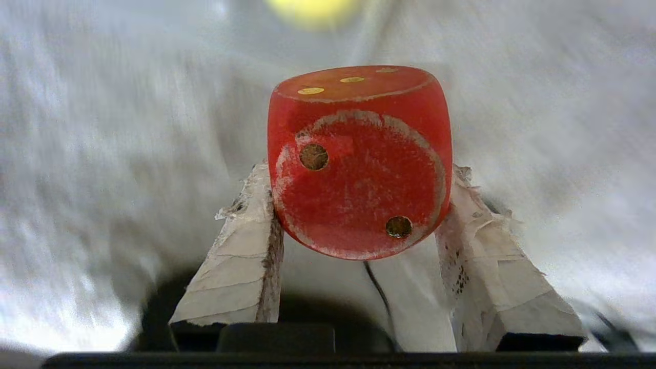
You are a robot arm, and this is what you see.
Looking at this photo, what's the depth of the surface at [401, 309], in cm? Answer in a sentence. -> The surface at [401, 309] lies at roughly 51.8 centimeters from the camera.
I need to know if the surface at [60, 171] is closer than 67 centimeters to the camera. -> yes
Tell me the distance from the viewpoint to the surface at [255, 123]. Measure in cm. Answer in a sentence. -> The depth of the surface at [255, 123] is 30.7 centimeters.
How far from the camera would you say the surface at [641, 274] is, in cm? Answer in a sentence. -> The estimated depth of the surface at [641, 274] from the camera is 41.3 centimeters.
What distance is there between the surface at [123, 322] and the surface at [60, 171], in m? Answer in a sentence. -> The vector from the surface at [123, 322] to the surface at [60, 171] has a length of 0.400 meters.
